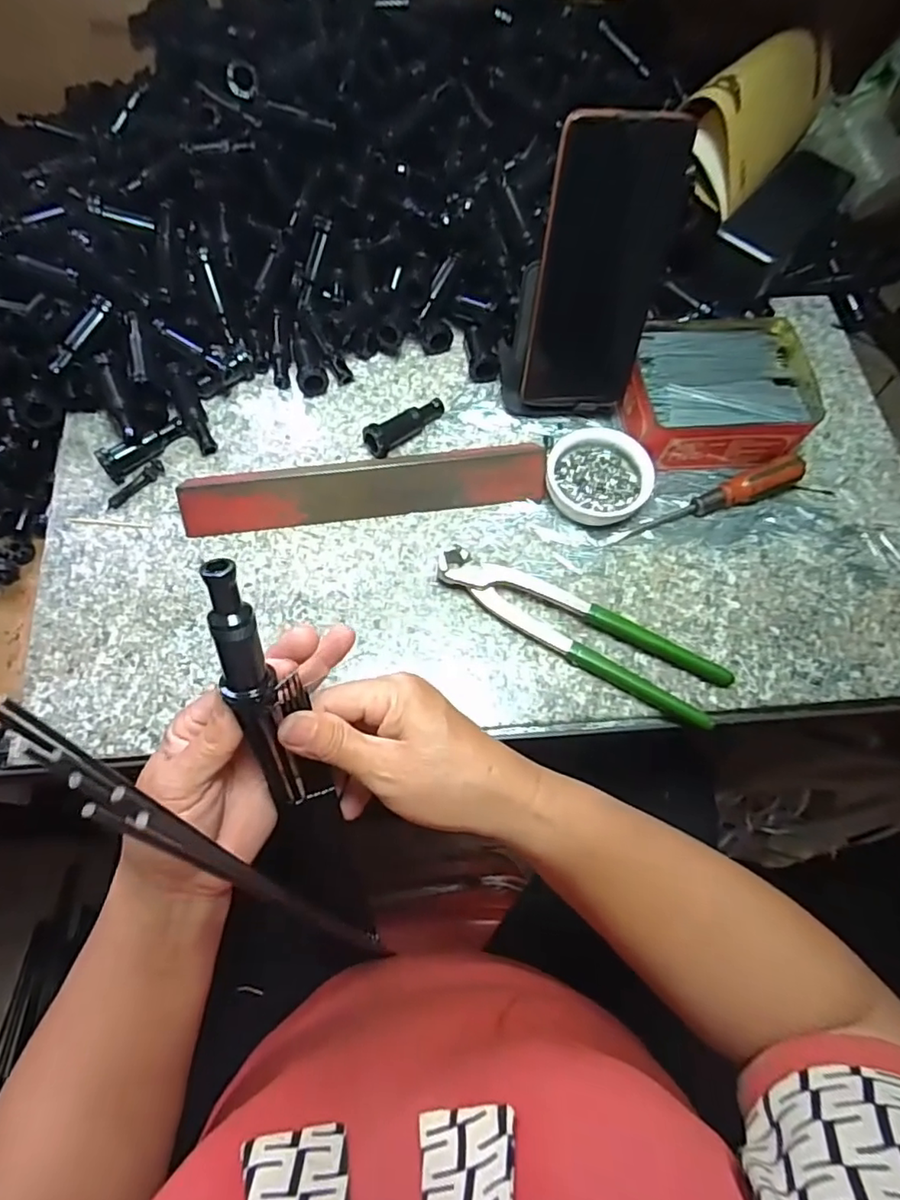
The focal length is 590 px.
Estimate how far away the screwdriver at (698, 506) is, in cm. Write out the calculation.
Opposite edges: (606, 539), (805, 472)
True size parallel to the image plane ~ 14.9 cm
Apparent size = sqrt((805 - 606)**2 + (539 - 472)**2) = 210 px
Depth = focal length * true size / apparent size = 590 * 14.9 / 210 = 41.9 cm
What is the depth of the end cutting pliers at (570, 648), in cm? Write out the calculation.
Opposite edges: (438, 559), (714, 723)
True size parallel to the image plane ~ 21.1 cm
Apparent size = sqrt((714 - 438)**2 + (723 - 559)**2) = 321 px
Depth = focal length * true size / apparent size = 590 * 21.1 / 321 = 38.8 cm
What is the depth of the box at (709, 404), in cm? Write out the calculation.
Opposite edges: (619, 406), (824, 406)
True size parallel to the image plane ~ 15.2 cm
Apparent size = 824 - 619 = 205 px
Depth = focal length * true size / apparent size = 590 * 15.2 / 205 = 43.7 cm
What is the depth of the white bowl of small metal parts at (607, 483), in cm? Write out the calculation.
Opposite edges: (545, 477), (656, 477)
True size parallel to the image plane ~ 8.0 cm
Apparent size = 656 - 545 = 111 px
Depth = focal length * true size / apparent size = 590 * 8.0 / 111 = 42.5 cm
